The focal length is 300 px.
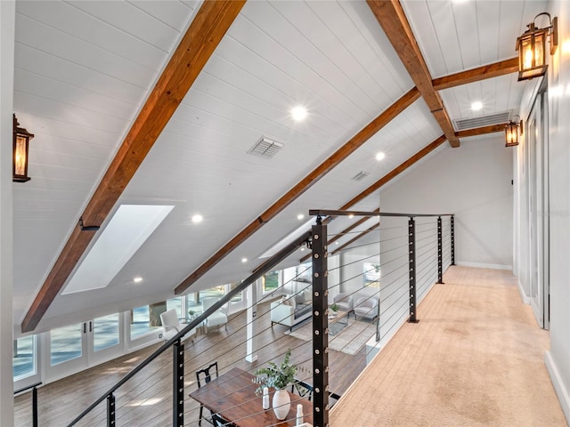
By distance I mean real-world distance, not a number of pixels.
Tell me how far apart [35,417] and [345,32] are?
16.6 ft

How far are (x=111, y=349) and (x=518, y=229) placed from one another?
8164mm

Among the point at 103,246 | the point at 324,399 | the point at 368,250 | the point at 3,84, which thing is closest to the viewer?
the point at 3,84

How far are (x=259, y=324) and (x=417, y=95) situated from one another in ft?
24.2

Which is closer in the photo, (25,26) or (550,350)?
(25,26)

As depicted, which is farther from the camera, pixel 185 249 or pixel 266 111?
pixel 185 249

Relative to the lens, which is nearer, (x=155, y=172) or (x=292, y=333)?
(x=155, y=172)

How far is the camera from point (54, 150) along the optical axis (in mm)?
2039

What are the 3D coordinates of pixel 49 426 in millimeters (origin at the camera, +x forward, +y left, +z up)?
(4613, 3636, -3292)

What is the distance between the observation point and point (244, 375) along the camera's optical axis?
4.59 m

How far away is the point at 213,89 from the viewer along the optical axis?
7.07 ft

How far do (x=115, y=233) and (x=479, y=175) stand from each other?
6117 mm

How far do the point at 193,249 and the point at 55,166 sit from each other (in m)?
2.74

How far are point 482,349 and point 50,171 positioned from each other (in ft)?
11.0

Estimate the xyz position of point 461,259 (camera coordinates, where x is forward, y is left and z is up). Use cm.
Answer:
(569, -336, -87)

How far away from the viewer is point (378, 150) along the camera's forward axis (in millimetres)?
4516

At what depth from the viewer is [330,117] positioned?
3.09 metres

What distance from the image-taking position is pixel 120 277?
174 inches

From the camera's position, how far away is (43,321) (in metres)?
4.31

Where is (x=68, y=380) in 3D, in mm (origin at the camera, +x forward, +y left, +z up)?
(6004, 4356, -3354)

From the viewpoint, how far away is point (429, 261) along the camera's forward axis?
6.36m

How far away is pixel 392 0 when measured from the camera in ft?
6.38

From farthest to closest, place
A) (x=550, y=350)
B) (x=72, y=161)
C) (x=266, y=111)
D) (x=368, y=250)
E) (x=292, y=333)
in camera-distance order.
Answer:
(x=368, y=250) → (x=292, y=333) → (x=266, y=111) → (x=72, y=161) → (x=550, y=350)
